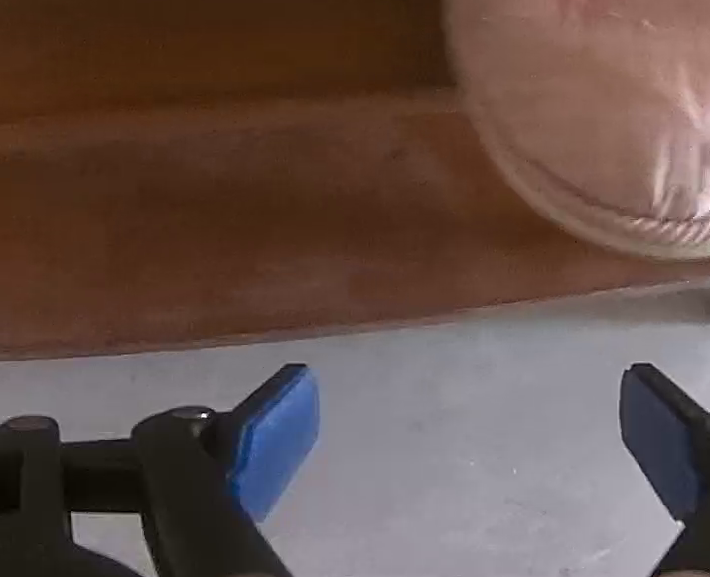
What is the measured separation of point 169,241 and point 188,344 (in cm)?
6.6

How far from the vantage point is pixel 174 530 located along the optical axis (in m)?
0.076

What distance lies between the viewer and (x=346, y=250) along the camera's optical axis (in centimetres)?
43.5

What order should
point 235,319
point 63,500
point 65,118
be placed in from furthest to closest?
point 235,319
point 65,118
point 63,500

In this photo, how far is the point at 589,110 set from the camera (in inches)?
8.48

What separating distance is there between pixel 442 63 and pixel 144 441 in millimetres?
197

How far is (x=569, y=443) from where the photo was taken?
47.9cm

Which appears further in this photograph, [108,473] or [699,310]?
[699,310]

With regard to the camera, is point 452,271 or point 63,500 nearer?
point 63,500

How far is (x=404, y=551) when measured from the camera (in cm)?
44.9

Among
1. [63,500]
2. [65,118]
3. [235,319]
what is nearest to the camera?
[63,500]

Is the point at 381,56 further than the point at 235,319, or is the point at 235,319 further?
the point at 235,319

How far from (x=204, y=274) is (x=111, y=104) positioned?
0.189 metres

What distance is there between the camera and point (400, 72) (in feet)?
0.837

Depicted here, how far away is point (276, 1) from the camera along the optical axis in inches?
10.48

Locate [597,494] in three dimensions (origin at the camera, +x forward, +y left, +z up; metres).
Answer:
(0.462, -0.156, -0.140)

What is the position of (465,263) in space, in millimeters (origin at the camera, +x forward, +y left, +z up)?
(430, -64, 14)

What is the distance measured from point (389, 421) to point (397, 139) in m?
0.185

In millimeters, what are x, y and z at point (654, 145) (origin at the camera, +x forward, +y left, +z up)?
(210, -91, 43)

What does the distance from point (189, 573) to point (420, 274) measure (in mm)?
366

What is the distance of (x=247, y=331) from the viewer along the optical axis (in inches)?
16.27

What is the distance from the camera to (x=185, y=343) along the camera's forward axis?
0.412 meters

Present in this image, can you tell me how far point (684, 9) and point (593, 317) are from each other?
33.4 cm
